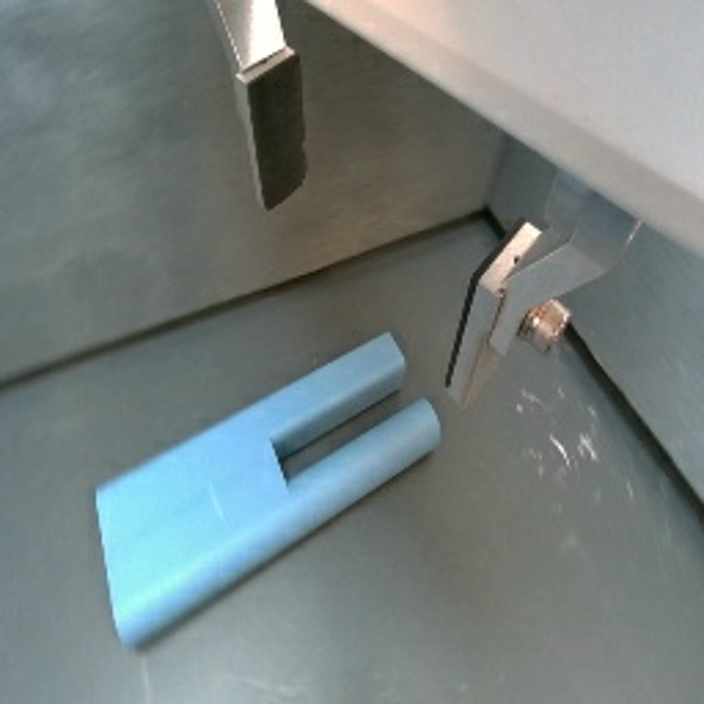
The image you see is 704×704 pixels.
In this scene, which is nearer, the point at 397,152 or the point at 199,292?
the point at 199,292

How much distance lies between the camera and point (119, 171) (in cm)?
22.5

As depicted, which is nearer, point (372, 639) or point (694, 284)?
point (372, 639)

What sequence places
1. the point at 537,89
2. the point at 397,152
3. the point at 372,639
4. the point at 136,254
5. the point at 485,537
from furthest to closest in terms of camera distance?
the point at 397,152, the point at 136,254, the point at 485,537, the point at 372,639, the point at 537,89

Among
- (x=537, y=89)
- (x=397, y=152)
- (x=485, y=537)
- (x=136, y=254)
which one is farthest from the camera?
(x=397, y=152)

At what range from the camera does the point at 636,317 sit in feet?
0.753

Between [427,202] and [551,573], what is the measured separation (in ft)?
0.586

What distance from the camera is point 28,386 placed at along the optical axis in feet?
0.751

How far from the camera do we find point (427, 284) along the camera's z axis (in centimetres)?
27.4

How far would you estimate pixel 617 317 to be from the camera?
0.772ft

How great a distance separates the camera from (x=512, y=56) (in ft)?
0.225

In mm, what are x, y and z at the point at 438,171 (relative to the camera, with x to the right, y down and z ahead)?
(63, -89, 282)

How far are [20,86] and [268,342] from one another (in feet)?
0.502

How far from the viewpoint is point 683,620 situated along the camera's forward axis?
0.187 meters

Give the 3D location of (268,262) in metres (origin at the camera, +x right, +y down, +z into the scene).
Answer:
(-0.045, -0.040, 0.256)

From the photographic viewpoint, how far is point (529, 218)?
0.277 meters

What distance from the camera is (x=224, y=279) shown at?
249 millimetres

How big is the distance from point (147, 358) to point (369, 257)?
143 millimetres

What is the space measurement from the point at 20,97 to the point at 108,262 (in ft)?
0.226

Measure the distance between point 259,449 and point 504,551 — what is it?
0.118 metres

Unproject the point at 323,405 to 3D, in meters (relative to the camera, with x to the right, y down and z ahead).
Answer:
(-0.010, 0.020, 0.208)

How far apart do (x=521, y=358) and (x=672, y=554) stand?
0.098 meters

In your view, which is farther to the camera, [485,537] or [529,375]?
[529,375]
